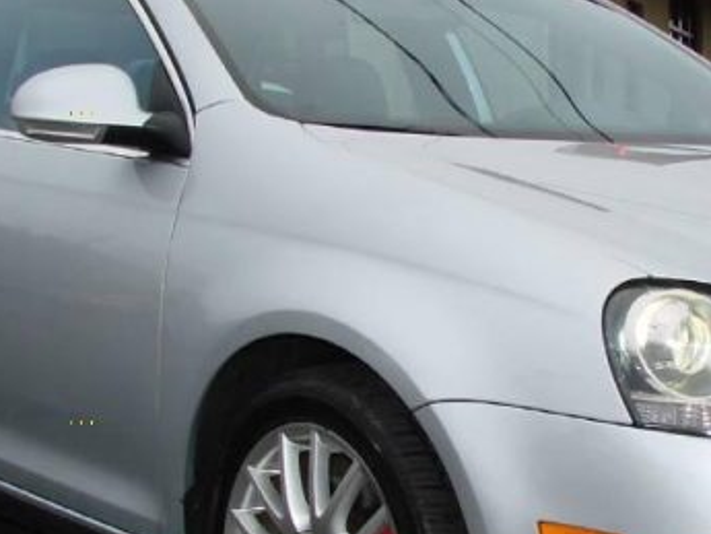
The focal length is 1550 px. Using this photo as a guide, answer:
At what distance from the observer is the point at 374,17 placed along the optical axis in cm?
354

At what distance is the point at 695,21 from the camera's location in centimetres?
2245

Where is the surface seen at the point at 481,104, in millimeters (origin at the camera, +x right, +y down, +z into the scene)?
(270, -348, 3324)

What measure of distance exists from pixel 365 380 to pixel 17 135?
1.35 m

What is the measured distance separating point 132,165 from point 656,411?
134cm

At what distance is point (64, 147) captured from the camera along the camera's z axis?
3.39 metres

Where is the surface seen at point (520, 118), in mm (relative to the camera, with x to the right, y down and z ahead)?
(353, -317, 3311)

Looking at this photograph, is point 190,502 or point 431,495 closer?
point 431,495

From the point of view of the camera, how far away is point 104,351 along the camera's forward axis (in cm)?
315

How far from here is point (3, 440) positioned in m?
3.50

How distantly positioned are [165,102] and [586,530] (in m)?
1.37

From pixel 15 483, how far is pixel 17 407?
0.18 meters

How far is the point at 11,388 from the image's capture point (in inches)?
135

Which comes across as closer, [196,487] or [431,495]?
[431,495]

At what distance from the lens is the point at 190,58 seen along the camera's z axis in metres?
3.19

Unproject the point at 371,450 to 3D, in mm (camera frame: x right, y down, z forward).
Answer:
(28, 302, 2552)

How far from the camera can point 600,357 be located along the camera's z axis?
2324mm

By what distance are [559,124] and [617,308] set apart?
1.03m

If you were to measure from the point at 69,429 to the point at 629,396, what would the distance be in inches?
55.5

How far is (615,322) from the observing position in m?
2.36
